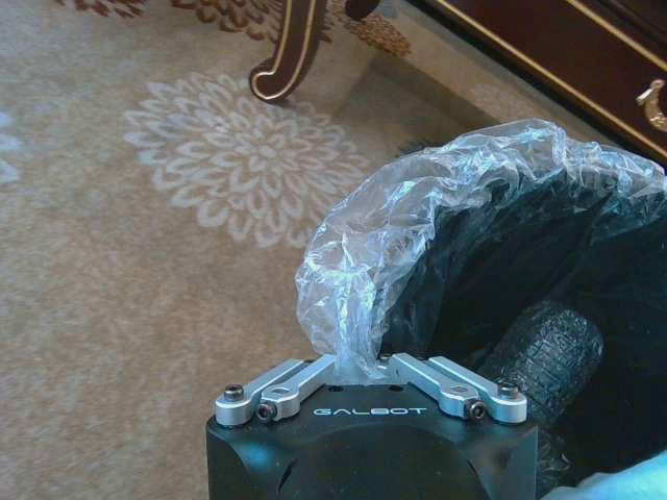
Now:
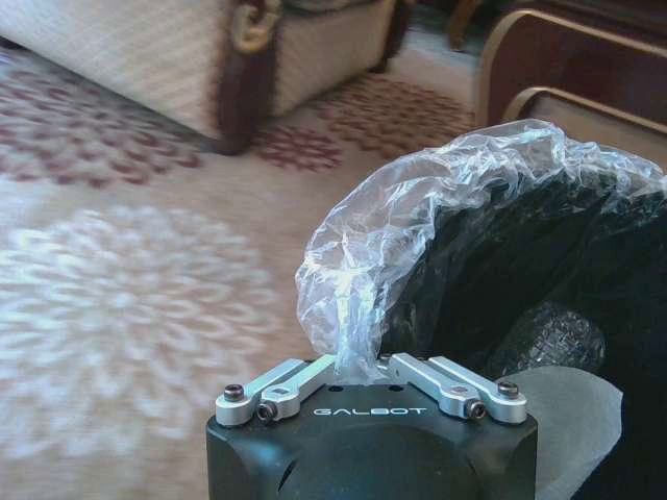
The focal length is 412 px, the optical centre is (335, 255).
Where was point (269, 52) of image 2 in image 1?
out of view
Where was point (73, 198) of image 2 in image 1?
out of view
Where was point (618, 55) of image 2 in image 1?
out of view
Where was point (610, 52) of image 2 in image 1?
out of view
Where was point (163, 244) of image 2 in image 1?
out of view
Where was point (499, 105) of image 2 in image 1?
out of view
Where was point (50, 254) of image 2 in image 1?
out of view
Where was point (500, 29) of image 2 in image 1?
out of view
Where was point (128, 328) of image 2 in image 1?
out of view
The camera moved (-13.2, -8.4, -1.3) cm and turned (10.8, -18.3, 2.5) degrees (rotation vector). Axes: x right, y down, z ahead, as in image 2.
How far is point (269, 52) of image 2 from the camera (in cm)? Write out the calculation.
Same point in image 1: out of view, so can't triangulate
Depth ≈ 84.1 cm
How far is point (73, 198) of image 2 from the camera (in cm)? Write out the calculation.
Same point in image 1: out of view, so can't triangulate
Depth ≈ 74.5 cm
